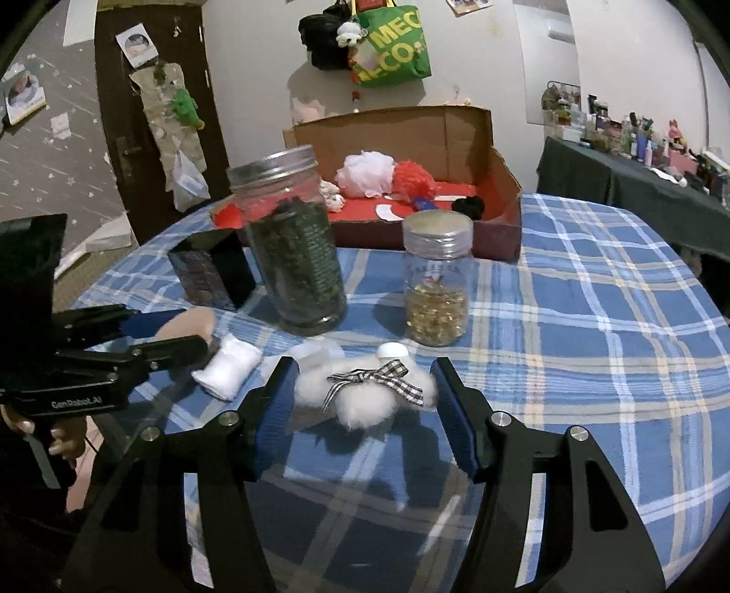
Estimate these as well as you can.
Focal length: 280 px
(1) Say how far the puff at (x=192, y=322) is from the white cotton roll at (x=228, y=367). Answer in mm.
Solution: 45 mm
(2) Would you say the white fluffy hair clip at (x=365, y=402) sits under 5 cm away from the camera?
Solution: No
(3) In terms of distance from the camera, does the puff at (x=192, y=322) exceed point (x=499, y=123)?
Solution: No
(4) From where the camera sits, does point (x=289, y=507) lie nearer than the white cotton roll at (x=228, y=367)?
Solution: Yes
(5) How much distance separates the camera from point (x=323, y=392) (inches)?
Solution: 4.1 in
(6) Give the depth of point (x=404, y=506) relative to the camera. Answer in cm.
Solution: 9.9 cm
